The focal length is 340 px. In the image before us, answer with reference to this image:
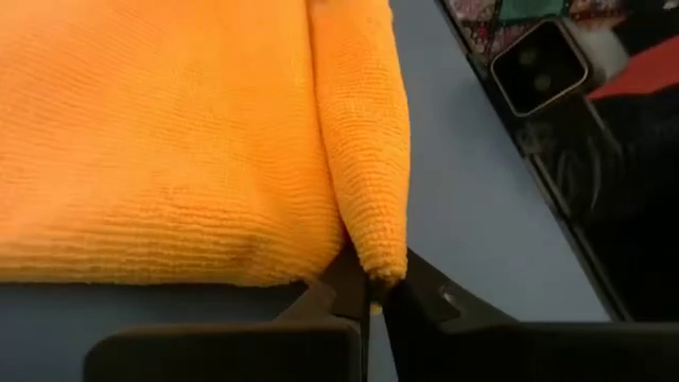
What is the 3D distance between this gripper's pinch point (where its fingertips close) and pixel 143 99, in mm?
92

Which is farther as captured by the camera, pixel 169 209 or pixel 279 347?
pixel 169 209

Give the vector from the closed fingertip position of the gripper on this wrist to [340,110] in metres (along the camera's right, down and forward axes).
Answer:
(-0.011, -0.048, 0.007)

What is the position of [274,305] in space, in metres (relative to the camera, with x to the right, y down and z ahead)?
(-0.022, 0.035, 0.109)

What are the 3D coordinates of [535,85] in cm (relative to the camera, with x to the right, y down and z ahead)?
(12.0, -6.9, 21.3)

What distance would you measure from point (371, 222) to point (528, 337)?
0.058 meters

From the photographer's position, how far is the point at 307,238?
10.2 cm

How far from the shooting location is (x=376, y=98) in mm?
116

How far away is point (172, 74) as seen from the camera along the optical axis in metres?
0.123

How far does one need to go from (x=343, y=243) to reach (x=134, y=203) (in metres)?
0.058

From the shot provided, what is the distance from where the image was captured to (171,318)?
3.82 inches

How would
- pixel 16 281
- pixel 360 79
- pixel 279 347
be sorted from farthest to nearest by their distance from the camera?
1. pixel 360 79
2. pixel 16 281
3. pixel 279 347

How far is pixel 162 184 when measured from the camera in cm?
9.6

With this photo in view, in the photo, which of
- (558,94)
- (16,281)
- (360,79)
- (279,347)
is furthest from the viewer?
(558,94)

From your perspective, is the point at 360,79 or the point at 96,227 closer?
the point at 96,227

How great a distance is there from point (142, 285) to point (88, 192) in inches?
1.16

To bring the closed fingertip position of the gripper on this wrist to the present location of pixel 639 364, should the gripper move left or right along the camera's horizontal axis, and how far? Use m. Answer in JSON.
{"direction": "right", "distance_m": 0.021}

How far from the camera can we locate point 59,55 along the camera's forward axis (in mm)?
109

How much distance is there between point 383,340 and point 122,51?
13.2 cm

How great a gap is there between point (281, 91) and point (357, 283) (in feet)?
0.279

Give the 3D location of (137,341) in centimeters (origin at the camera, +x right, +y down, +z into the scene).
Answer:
(-2.2, 1.5, 3.6)

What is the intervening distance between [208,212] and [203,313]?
31 millimetres

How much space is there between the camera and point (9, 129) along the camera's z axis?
0.096 m

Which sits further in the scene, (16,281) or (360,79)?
(360,79)

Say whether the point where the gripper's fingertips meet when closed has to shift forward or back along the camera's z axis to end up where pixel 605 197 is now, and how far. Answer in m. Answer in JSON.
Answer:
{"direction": "forward", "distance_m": 0.100}

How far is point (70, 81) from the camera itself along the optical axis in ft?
0.352

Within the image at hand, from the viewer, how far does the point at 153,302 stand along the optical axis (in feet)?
0.317
